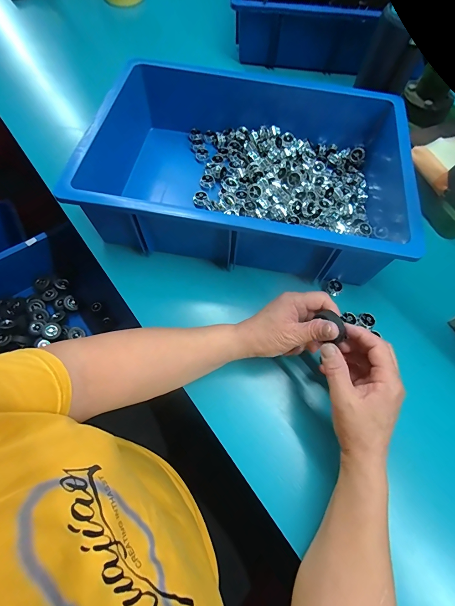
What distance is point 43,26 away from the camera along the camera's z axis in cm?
83.9

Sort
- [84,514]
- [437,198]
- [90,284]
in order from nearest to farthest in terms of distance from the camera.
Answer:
[84,514]
[437,198]
[90,284]

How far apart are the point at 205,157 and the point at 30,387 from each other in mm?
448

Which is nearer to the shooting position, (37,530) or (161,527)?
(37,530)

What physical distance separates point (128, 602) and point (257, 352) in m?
0.225

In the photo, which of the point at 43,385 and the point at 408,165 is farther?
the point at 408,165

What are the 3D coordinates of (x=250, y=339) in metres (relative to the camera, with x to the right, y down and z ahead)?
(0.026, 0.041, 0.335)

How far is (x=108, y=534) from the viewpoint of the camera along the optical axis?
0.679 feet

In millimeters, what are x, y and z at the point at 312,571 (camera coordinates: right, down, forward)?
(77, 245, 272)

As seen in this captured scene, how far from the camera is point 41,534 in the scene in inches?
6.72

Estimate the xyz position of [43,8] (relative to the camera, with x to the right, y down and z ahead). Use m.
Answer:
(-0.516, -0.823, 0.835)

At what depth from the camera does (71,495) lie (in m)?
0.199

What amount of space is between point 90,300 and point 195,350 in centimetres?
47.0

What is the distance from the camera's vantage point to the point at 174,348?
332mm

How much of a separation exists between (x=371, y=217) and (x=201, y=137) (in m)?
0.340

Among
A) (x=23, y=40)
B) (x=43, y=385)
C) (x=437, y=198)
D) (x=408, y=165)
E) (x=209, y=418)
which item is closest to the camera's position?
(x=43, y=385)

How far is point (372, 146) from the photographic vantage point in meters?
0.542

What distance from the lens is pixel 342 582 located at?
0.820 ft

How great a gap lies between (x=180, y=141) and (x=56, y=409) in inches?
19.70

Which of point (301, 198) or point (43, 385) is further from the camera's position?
point (301, 198)

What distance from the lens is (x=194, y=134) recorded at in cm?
55.7

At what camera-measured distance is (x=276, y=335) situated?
32.8 centimetres

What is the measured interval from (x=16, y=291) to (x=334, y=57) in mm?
912
